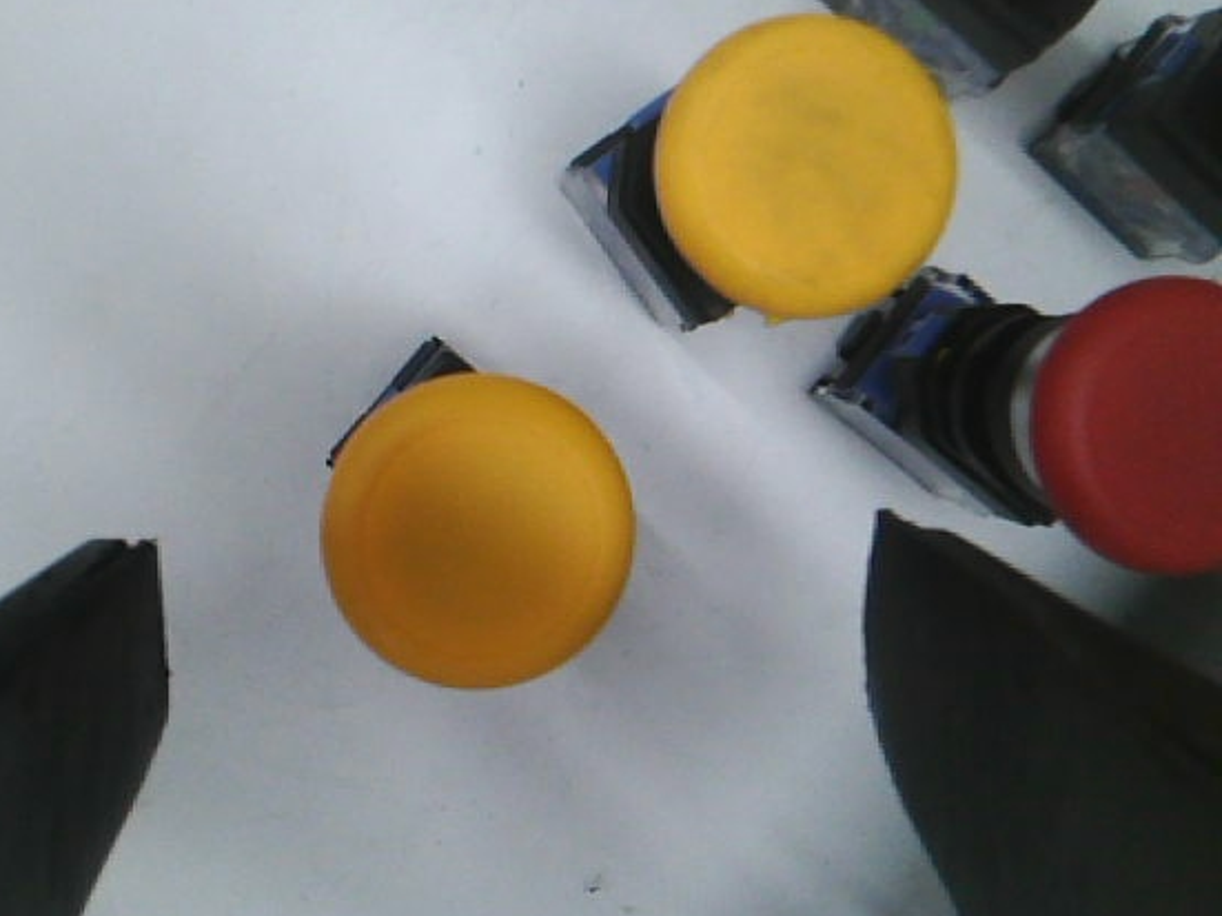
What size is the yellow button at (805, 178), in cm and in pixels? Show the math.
Real size ≈ 3.7 cm
Opposite edges: (805, 16), (805, 316)
Apparent size = 316 − 16 = 300 px
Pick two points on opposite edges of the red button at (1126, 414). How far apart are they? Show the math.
Real size ≈ 3.5 cm
Opposite edges: (1126, 287), (1126, 564)
Apparent size = 564 − 287 = 277 px
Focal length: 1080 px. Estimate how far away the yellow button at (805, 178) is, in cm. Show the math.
Distance from the camera = focal length × real size / apparent size = 1080 × 3.7 / 300 = 13.3 cm
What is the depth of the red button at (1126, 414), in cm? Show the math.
Distance from the camera = focal length × real size / apparent size = 1080 × 3.5 / 277 = 13.6 cm
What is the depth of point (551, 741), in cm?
20.8
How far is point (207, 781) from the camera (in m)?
0.202
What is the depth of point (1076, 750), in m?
0.079
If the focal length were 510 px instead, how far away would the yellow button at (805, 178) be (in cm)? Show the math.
Distance from the camera = focal length × real size / apparent size = 510 × 3.7 / 300 = 6.3 cm
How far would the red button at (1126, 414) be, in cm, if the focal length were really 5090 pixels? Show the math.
Distance from the camera = focal length × real size / apparent size = 5090 × 3.5 / 277 = 64.3 cm
